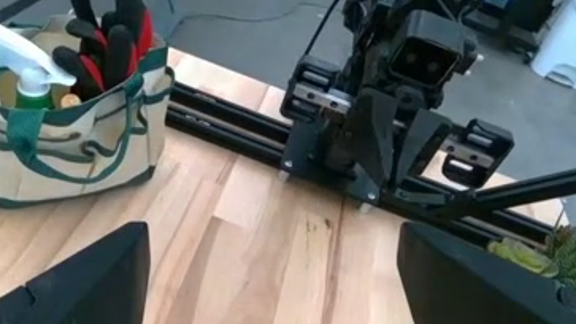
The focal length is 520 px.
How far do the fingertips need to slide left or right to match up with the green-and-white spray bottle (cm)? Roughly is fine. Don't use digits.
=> Left nineteen centimetres
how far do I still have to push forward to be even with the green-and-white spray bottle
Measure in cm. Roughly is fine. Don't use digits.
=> Thirty-three centimetres
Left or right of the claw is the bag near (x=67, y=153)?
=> Left
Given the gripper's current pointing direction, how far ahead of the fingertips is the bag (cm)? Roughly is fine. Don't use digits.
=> Thirty-two centimetres
